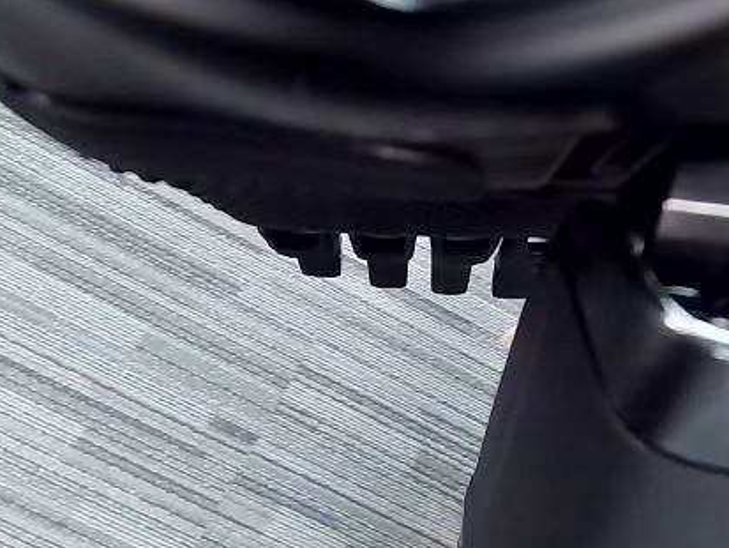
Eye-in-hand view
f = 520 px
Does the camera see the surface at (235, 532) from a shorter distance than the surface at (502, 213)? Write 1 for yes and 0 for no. 0
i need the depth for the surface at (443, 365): 58.7 centimetres.
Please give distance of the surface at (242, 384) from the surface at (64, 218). 25.2 centimetres.
